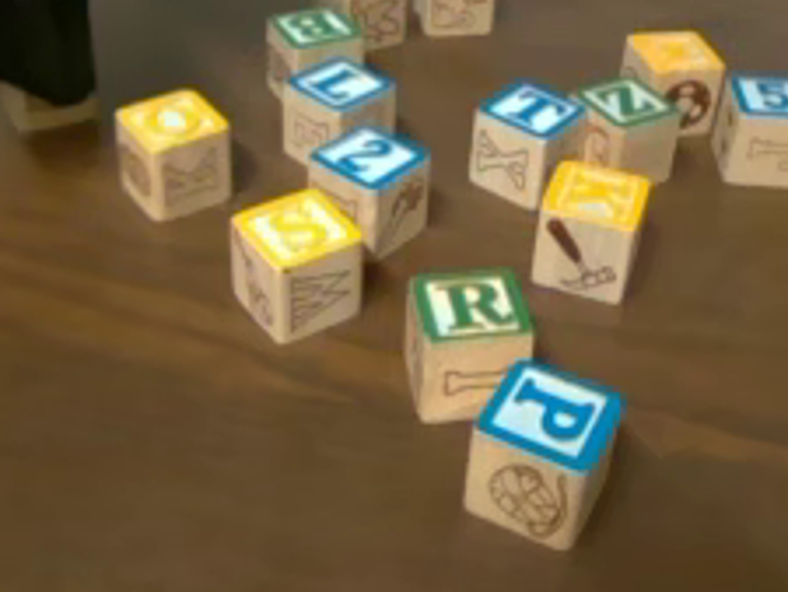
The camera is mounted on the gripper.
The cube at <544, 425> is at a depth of 27.8cm.
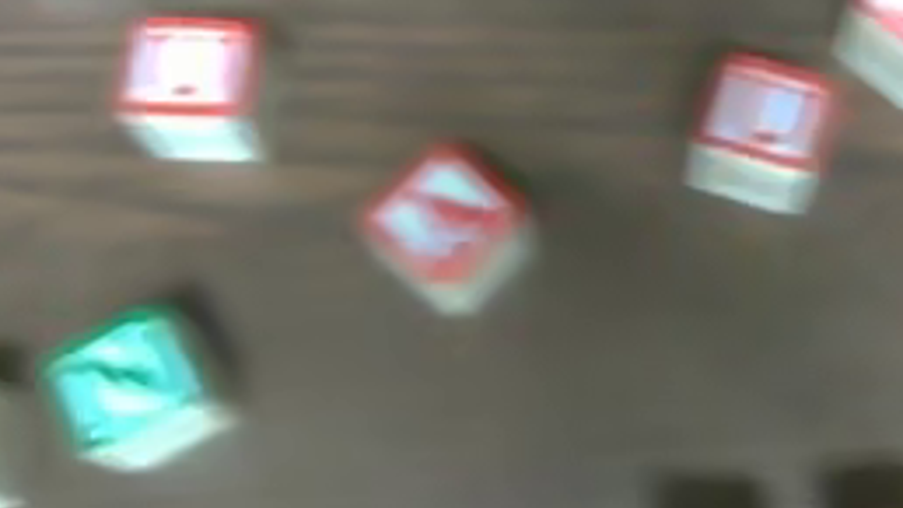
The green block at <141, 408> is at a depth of 27.7cm.
